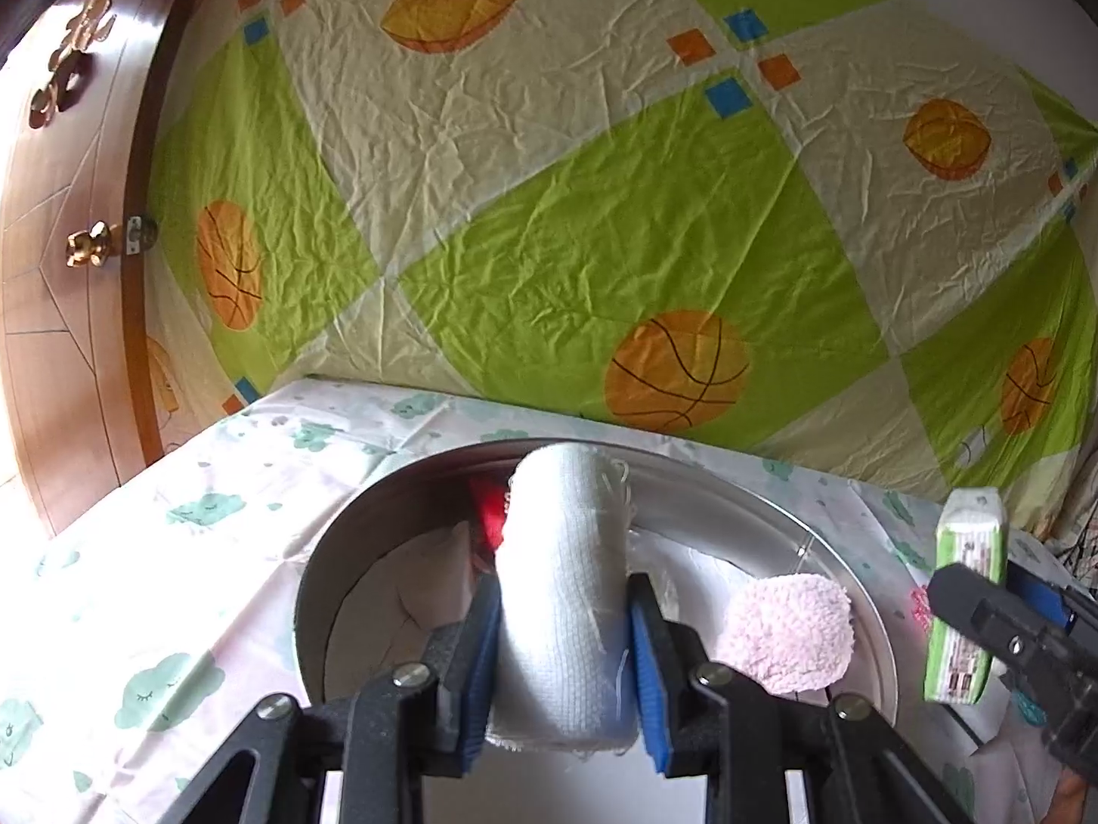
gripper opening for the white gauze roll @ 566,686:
28 millimetres
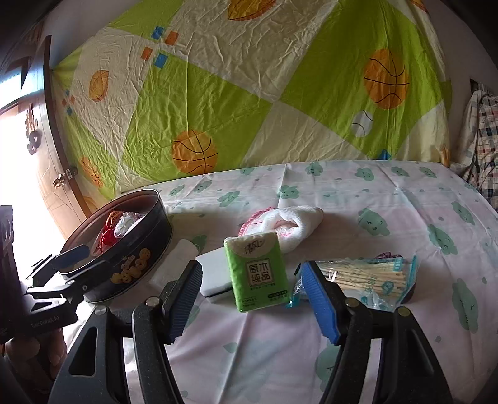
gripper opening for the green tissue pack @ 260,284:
49 millimetres
